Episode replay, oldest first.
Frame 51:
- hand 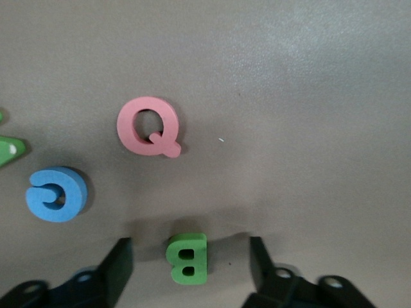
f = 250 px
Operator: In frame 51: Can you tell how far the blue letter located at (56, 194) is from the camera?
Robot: 140 mm.
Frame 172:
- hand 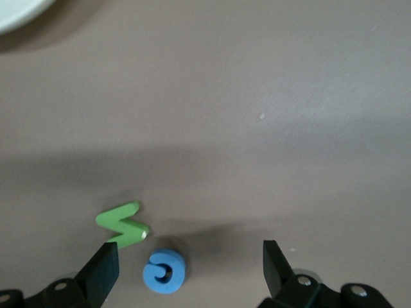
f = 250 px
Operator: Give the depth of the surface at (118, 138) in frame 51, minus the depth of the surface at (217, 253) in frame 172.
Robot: -50 mm.
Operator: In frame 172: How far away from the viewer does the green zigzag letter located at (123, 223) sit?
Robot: 184 mm.
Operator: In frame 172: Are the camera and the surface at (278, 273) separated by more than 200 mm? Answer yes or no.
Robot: No.
